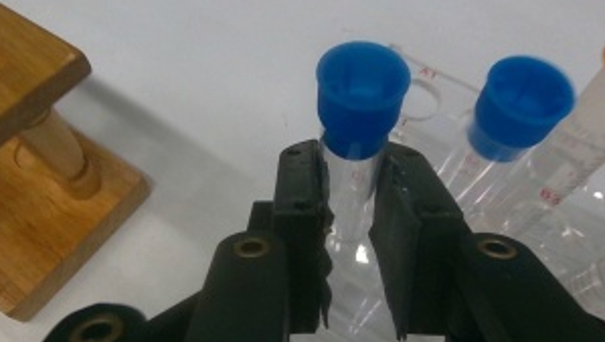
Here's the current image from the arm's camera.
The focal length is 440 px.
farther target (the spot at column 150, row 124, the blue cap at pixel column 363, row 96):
The spot at column 150, row 124.
